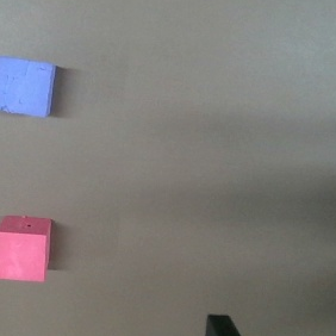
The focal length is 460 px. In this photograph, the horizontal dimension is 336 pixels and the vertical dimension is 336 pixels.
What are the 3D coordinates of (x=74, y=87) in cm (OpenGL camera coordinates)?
(-11.4, 9.7, -54.9)

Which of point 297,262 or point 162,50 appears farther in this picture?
point 297,262

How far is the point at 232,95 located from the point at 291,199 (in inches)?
6.15

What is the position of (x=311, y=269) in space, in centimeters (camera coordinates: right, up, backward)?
(18.8, -13.6, -64.9)

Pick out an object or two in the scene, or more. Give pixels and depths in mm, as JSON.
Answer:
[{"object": "pinkish-red cube", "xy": [23, 248], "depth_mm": 522}, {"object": "purple-blue cube", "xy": [24, 86], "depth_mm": 484}]

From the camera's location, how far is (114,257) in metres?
0.601

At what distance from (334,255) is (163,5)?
394 millimetres

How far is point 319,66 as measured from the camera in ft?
1.949

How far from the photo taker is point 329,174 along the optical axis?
62.5 cm

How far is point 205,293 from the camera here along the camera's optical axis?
0.632 meters

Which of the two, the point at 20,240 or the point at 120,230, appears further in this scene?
the point at 120,230

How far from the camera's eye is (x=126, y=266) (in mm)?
606

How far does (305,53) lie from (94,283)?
391 mm

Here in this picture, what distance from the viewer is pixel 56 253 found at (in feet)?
1.926

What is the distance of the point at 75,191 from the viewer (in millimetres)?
575

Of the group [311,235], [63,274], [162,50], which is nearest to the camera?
[162,50]

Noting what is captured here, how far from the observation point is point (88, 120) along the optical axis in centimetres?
56.0

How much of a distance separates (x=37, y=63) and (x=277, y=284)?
1.390 ft
